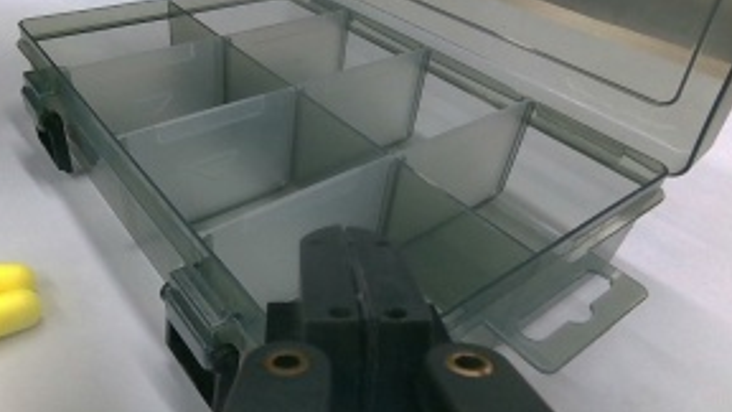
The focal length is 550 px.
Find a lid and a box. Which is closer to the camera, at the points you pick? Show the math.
Lid: pixel (613, 24), depth ≈ 15.3 cm
Box: pixel (453, 95), depth ≈ 21.0 cm
Compare the depths: 15.3 < 21.0
Answer: lid
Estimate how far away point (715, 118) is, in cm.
14.2
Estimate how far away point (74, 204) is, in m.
0.20
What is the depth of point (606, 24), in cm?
15.5
